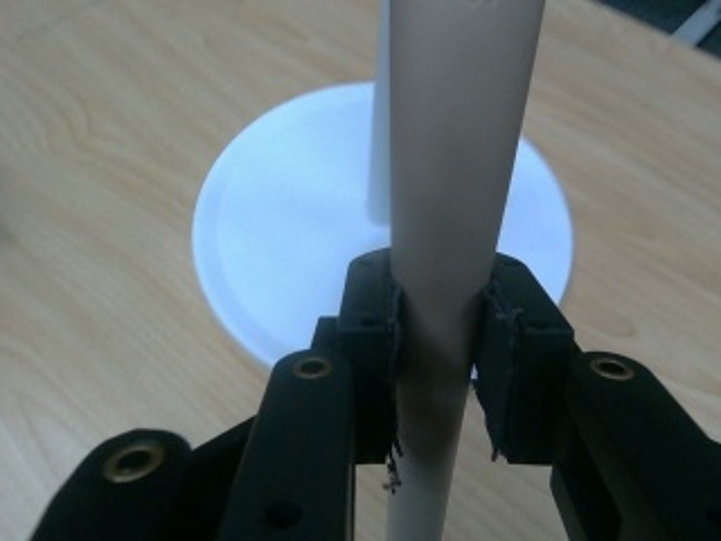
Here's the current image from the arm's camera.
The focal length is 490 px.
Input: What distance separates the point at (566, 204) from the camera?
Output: approx. 29.1 centimeters
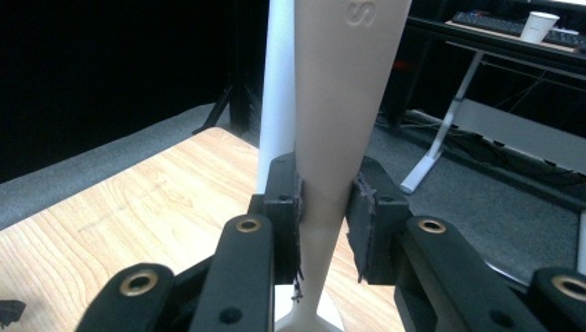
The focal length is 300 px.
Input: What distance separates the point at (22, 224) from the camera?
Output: approx. 44.4 centimeters
